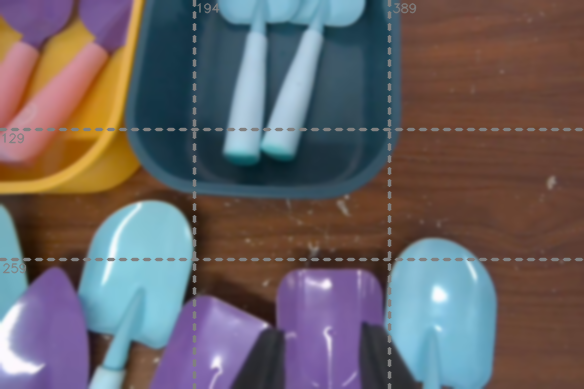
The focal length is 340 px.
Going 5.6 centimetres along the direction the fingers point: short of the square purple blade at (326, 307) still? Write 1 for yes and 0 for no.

1

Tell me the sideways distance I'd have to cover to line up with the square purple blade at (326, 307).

right by 0.7 centimetres

